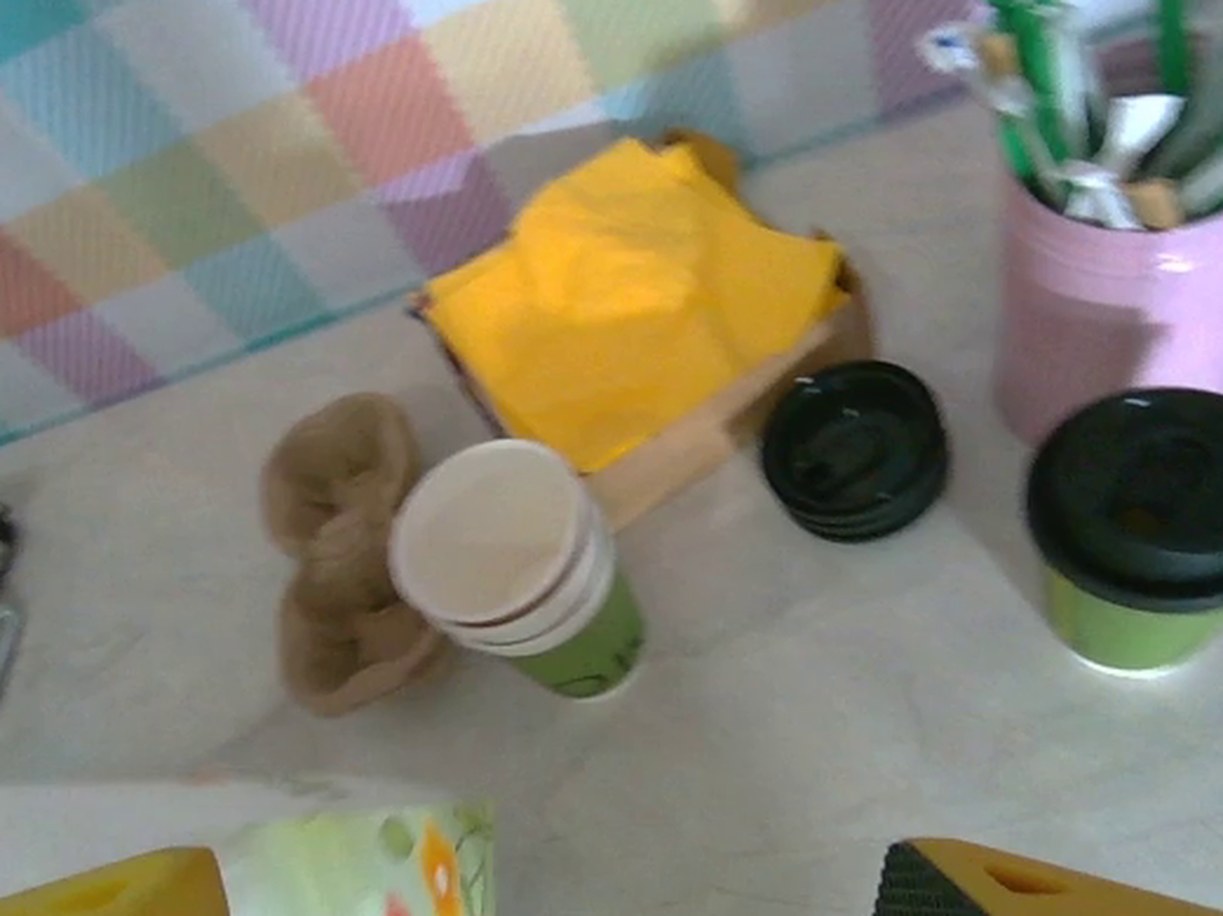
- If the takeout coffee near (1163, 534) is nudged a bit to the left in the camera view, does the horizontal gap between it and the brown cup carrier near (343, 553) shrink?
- Yes.
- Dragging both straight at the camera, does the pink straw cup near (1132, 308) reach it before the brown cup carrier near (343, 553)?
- Yes.
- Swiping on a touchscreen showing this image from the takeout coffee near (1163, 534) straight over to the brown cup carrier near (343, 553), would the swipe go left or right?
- Left.
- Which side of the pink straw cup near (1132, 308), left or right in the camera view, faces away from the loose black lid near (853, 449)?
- Right.
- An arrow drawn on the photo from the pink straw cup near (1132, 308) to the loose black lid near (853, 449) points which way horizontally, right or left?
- Left.
